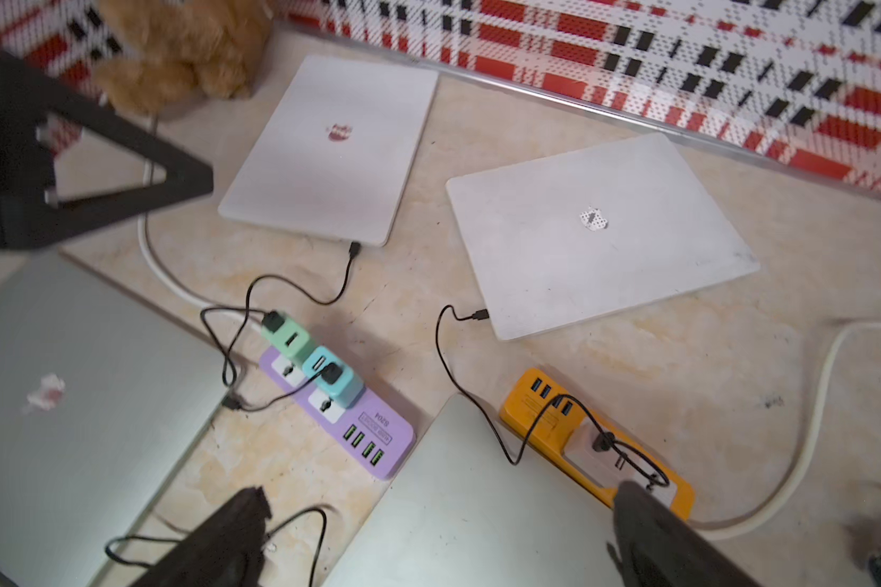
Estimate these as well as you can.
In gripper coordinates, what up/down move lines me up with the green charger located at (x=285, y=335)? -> 5.9 cm down
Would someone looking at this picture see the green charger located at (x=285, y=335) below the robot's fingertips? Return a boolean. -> false
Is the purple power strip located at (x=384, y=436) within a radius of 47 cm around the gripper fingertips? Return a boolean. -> true
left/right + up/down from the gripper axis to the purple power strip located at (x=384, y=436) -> 4.5 cm to the left; 13.6 cm down
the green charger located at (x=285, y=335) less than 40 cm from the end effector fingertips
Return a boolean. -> true
